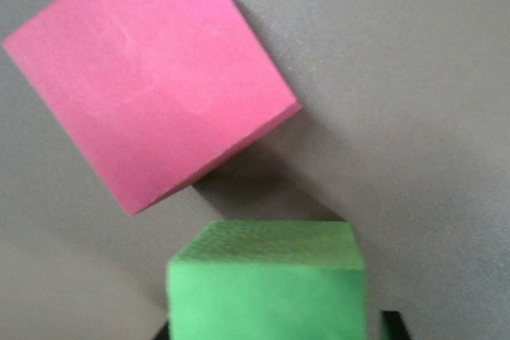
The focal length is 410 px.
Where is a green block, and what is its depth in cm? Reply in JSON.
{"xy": [268, 285], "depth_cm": 12.0}
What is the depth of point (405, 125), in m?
0.173
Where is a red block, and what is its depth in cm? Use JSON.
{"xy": [147, 62], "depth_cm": 11.0}
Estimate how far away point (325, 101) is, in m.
0.172
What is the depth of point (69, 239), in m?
0.183
